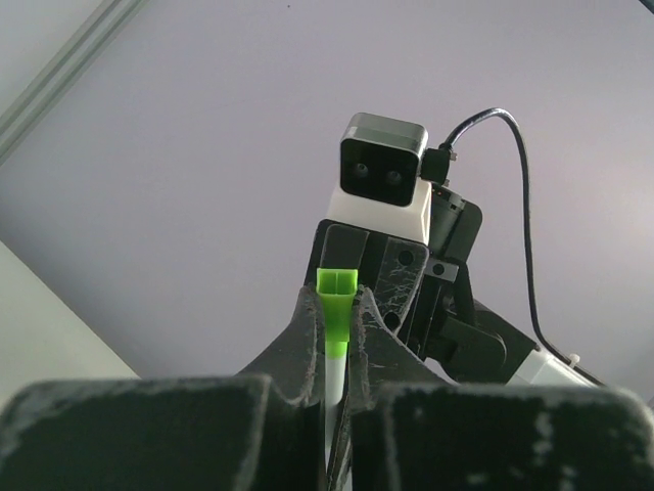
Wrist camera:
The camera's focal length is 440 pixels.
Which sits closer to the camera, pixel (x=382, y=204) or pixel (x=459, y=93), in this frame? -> Pixel (x=382, y=204) is the nearer one.
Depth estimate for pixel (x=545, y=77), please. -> 65.5 cm, roughly.
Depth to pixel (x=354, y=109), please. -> Roughly 69.0 cm.
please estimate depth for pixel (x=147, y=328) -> Roughly 71.7 cm from the viewpoint.
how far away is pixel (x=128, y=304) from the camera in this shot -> Its depth is about 72.0 cm.
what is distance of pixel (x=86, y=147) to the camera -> Maybe 72.9 cm.
